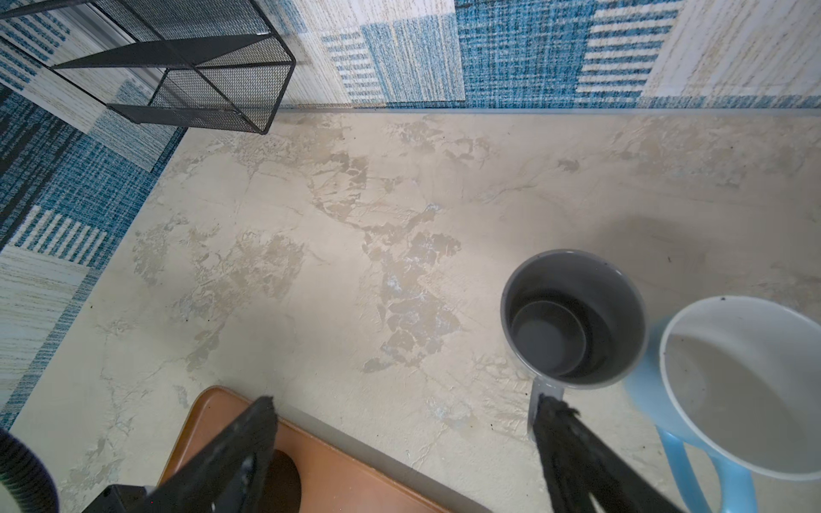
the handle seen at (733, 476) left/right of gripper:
right
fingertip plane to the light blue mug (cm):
8
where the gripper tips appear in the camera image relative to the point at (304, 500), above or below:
above
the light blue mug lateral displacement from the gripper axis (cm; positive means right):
23
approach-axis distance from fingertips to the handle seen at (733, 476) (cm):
2
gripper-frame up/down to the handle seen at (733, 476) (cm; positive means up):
-7
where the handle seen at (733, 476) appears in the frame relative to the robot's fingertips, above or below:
below
